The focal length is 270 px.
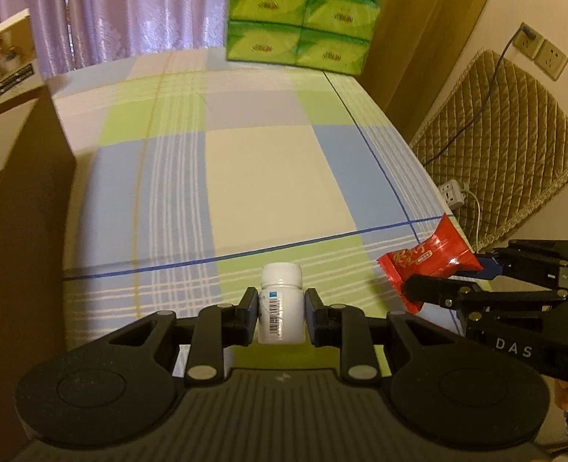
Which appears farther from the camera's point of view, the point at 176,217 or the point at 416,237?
the point at 416,237

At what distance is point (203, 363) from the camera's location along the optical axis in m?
0.06

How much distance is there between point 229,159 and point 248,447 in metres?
0.29

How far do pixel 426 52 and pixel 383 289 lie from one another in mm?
730

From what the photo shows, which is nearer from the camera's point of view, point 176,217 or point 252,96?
point 176,217

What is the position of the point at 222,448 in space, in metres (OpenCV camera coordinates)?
(-0.011, 0.040, 0.038)

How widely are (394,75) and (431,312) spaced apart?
0.68 metres

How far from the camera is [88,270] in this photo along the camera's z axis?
204 millimetres

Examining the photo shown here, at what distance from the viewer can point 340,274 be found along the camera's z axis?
9.93 inches

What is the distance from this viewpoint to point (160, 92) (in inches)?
13.81

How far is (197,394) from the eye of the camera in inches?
2.07

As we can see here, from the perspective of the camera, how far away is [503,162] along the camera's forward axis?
0.53 metres

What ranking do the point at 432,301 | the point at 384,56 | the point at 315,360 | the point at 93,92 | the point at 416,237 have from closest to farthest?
1. the point at 432,301
2. the point at 315,360
3. the point at 416,237
4. the point at 93,92
5. the point at 384,56

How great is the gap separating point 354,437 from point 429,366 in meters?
0.03

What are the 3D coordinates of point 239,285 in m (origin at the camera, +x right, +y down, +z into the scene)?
(-0.038, 0.047, 0.230)

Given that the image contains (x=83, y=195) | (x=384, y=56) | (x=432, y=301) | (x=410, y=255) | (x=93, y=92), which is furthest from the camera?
(x=384, y=56)

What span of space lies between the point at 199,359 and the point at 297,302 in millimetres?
78

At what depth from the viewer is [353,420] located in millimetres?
45

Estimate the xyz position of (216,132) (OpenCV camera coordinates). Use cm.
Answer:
(-8.5, -12.3, 32.1)

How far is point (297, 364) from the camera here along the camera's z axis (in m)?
0.20

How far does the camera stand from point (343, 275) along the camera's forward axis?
0.25m

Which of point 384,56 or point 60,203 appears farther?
point 384,56

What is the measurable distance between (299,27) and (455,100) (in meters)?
0.53
